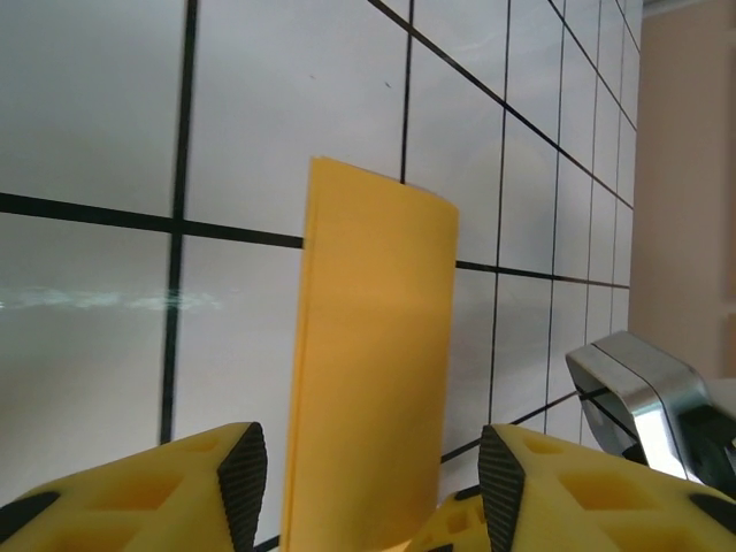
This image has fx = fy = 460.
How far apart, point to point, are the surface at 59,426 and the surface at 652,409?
15.6 centimeters
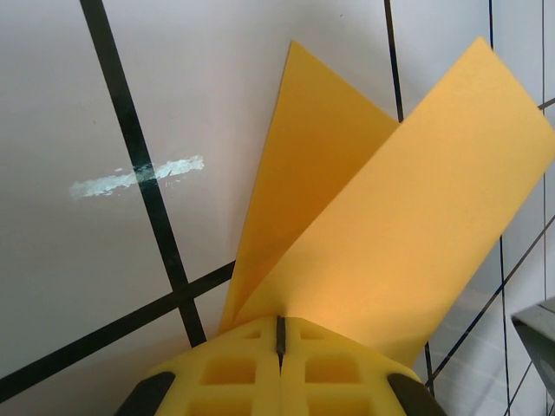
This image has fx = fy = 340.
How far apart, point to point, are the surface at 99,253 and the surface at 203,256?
2.3 centimeters
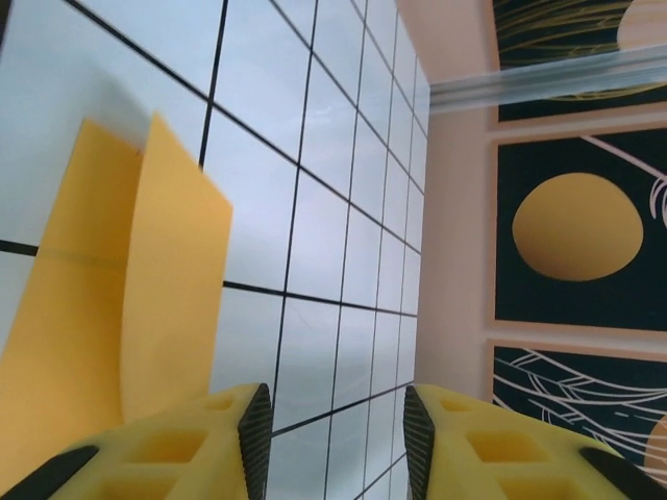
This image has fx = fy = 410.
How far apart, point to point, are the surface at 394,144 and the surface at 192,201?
37.5 centimeters
